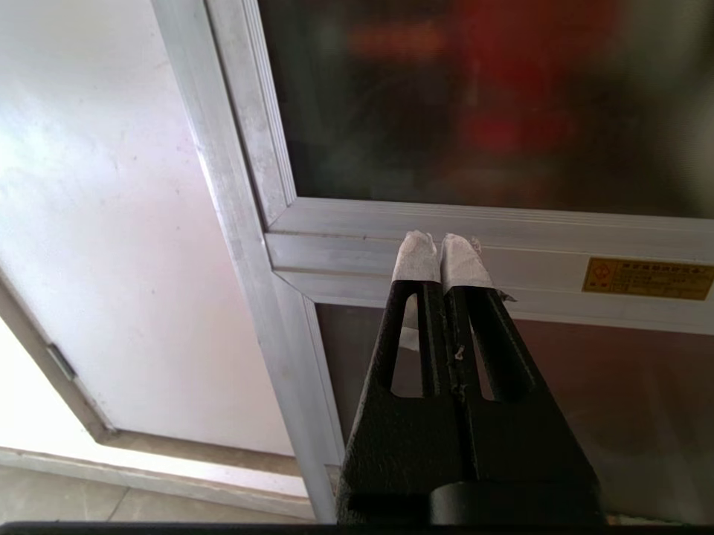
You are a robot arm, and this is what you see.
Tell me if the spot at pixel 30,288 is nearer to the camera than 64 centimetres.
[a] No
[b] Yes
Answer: a
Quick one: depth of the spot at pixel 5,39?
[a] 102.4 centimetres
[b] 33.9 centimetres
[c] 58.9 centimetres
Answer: c
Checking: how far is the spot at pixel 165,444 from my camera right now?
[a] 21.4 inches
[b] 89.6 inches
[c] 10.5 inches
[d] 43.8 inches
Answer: d
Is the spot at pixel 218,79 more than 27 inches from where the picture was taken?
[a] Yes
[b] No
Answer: b
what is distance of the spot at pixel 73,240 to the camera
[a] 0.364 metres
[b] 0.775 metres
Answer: b
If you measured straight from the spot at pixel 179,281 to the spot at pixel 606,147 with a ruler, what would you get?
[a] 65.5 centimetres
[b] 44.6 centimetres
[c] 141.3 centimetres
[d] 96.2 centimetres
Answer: a
